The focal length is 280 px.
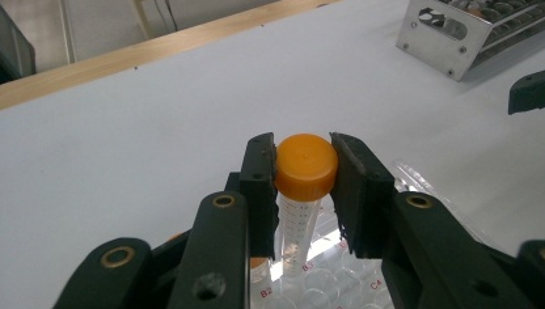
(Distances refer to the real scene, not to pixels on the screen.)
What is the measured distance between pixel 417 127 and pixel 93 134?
1.127ft

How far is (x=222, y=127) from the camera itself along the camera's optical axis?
0.30 metres

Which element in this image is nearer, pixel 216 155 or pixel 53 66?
pixel 216 155

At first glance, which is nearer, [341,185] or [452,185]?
[341,185]

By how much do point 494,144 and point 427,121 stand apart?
6.4 cm

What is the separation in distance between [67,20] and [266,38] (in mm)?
2270

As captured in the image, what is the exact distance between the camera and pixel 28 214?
245 millimetres

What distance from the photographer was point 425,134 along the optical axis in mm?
288

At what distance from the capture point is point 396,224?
2.77 inches

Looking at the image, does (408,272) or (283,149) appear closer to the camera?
(408,272)

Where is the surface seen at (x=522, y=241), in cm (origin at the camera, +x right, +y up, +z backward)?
(19.1, -6.7, -21.6)

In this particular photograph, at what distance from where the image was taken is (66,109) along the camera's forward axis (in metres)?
0.33

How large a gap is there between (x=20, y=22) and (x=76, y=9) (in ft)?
1.20

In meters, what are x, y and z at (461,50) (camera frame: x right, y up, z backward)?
(0.215, 0.118, -0.318)

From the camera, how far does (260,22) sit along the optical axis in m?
0.48

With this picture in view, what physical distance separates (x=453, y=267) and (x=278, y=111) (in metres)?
0.27

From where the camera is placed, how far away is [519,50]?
37.6 cm

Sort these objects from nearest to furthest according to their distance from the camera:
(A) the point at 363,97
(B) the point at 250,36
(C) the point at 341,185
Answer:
(C) the point at 341,185
(A) the point at 363,97
(B) the point at 250,36

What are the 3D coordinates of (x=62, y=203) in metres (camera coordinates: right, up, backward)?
(-0.187, -0.044, -0.251)

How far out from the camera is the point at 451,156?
0.27 meters

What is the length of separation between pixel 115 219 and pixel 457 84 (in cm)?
39.2

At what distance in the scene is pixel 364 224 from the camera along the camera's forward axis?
80 mm

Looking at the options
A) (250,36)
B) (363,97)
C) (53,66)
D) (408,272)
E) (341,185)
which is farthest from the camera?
(53,66)
